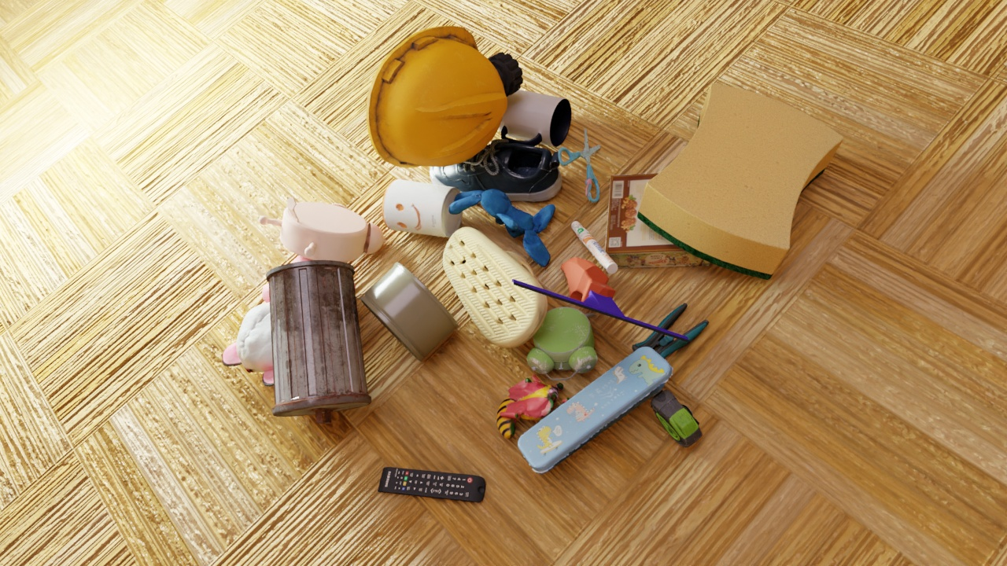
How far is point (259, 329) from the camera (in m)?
1.055
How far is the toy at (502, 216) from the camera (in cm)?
109.5
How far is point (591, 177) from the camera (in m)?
1.111
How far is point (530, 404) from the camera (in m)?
0.921
